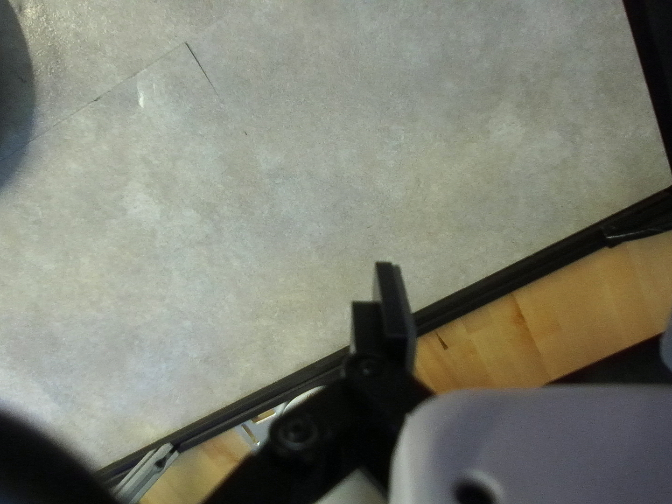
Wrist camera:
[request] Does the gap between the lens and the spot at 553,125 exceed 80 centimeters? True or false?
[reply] False
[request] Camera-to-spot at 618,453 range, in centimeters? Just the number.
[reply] 6.9
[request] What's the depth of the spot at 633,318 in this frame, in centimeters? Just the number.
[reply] 49.9
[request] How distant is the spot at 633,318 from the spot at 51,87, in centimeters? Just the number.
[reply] 56.0
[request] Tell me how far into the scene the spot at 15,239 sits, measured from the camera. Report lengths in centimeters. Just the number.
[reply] 41.3
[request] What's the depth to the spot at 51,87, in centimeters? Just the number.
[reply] 36.9
